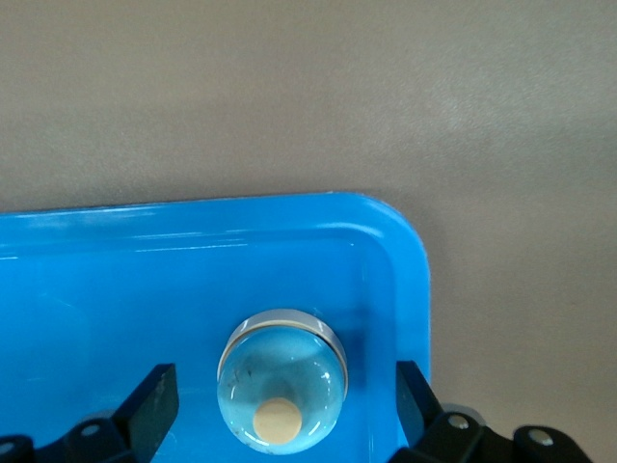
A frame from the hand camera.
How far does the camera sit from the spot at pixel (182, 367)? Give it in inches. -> 7.7in
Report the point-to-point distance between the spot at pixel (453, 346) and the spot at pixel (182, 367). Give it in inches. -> 5.6in
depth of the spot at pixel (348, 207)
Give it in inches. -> 5.9in
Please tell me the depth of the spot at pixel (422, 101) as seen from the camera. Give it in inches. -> 6.7in
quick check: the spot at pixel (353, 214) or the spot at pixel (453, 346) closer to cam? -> The spot at pixel (353, 214)
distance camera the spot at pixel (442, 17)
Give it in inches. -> 6.5in
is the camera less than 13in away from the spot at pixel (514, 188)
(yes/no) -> Yes
